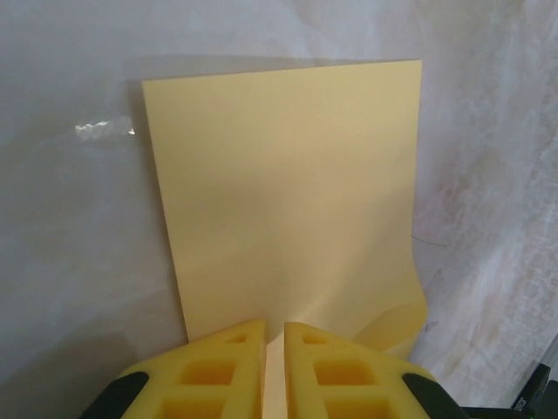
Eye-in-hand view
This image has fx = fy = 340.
In the comparison between the spot at pixel (413, 92) and the spot at pixel (209, 72), the closer to the camera is the spot at pixel (209, 72).
Between the sheet near (288, 192) and the spot at pixel (98, 195), the more distant from the lens is the sheet near (288, 192).
The range from the camera to the spot at pixel (529, 380) is 15.5 inches.
The actual distance between the sheet near (288, 192) and the spot at pixel (228, 379) is close to 1.8 inches.
